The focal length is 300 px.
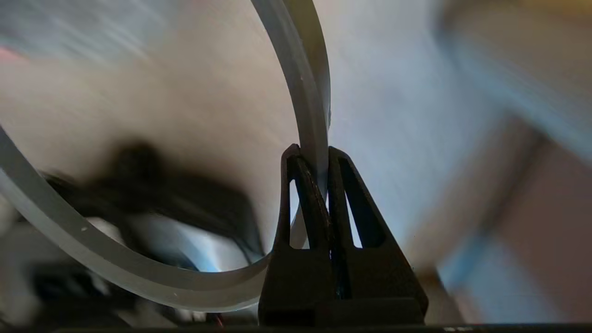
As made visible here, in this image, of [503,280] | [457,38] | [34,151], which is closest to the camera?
[457,38]

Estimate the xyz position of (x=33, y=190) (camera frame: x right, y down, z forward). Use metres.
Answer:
(-0.183, 0.016, 0.207)

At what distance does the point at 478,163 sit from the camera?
0.793 meters

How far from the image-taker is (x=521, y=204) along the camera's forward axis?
0.812 m

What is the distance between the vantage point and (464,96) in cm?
66.8

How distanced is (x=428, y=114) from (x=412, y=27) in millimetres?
206

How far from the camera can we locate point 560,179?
28.01 inches

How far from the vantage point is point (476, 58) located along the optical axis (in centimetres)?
46.2

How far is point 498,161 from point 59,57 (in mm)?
1033

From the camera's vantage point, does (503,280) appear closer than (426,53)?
No

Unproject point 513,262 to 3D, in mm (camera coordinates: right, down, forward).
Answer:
(619, 269, 825)

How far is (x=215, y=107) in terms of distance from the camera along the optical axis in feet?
2.051

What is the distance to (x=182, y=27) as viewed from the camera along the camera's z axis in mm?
528

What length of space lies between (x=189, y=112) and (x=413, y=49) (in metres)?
0.475

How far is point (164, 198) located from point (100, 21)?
32.6 centimetres

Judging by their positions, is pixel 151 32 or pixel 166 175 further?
pixel 166 175

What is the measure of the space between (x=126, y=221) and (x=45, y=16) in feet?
1.217

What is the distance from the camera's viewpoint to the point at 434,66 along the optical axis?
614 mm

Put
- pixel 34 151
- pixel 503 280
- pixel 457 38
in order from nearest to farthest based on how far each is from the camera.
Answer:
pixel 457 38, pixel 34 151, pixel 503 280

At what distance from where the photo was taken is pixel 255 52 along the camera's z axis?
0.564 m

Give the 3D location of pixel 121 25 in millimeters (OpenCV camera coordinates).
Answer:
(-302, -249, 516)

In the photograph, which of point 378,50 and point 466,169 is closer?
point 378,50

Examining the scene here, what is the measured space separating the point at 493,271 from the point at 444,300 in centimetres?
22.2
